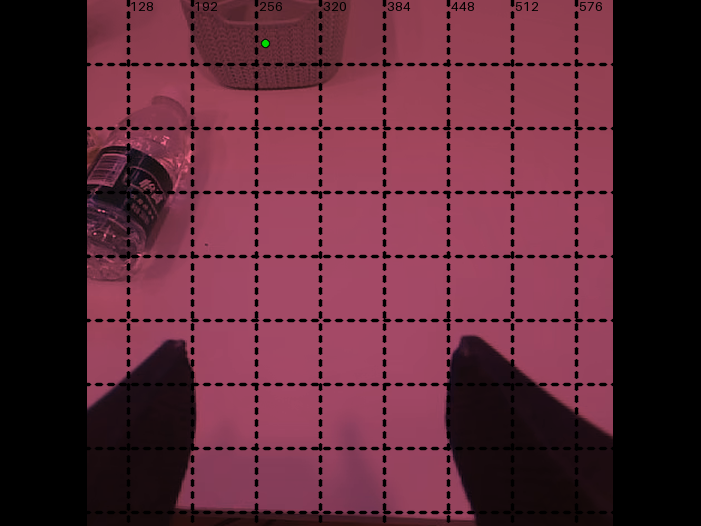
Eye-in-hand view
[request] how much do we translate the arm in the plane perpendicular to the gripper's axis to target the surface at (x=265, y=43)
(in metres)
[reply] 0.038 m to the left and 0.030 m up
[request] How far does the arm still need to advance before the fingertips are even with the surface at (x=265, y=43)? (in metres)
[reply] about 0.408 m
